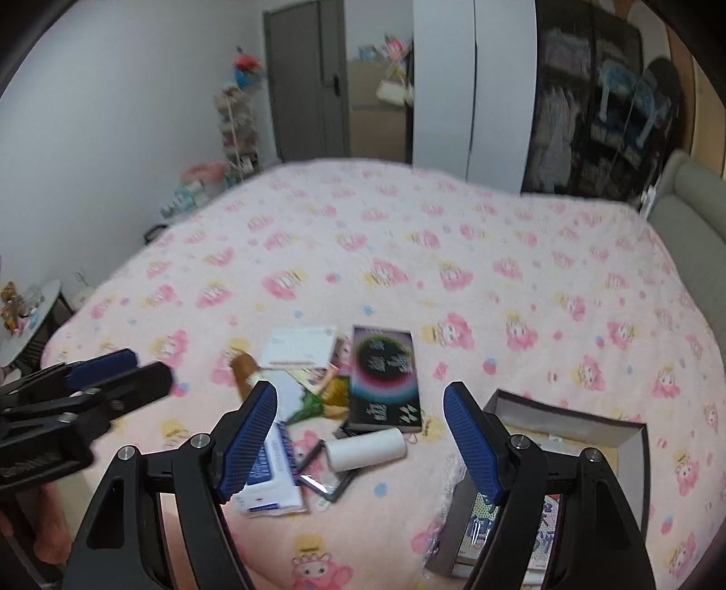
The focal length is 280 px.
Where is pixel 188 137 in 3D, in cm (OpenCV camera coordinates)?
(-133.6, -134.7, 155.8)

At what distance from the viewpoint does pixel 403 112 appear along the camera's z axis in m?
1.493

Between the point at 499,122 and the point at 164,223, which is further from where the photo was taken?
the point at 164,223

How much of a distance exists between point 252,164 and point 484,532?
2685 mm

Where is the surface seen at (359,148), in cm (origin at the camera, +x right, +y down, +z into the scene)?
(-1.2, -119.8, 181.2)

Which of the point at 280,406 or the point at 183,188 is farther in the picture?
the point at 183,188

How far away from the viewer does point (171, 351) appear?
44.3 cm

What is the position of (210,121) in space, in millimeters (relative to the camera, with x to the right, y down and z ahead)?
(-1228, -1548, 1655)

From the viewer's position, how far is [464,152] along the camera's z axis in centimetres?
148.8

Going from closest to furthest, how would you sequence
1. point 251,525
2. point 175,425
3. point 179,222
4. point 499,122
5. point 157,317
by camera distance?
point 251,525 → point 175,425 → point 157,317 → point 179,222 → point 499,122

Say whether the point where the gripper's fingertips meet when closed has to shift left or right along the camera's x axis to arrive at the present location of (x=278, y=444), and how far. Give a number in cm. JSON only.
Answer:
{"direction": "left", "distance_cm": 11.2}

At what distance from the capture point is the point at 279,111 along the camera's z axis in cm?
214.4

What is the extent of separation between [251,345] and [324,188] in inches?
28.01

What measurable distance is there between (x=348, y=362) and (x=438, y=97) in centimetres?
170.9

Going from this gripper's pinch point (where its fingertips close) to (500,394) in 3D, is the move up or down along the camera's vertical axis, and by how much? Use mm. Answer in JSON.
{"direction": "down", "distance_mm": 67}

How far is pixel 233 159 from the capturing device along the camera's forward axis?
6.457 ft

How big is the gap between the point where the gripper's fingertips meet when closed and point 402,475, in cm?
26.3

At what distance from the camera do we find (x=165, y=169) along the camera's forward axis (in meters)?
1.509

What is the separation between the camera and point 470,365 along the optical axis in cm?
43.2

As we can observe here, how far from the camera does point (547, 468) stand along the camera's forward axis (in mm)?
59

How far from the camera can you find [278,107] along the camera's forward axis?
6.931 ft

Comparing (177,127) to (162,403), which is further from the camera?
(177,127)

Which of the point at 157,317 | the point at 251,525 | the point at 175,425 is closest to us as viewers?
the point at 251,525

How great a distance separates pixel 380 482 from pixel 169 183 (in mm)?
2281

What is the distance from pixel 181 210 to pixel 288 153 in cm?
134.4

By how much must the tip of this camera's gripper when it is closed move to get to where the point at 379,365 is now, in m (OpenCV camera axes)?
(0.026, 0.045, 0.288)

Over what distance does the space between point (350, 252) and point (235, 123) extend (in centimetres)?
209.5
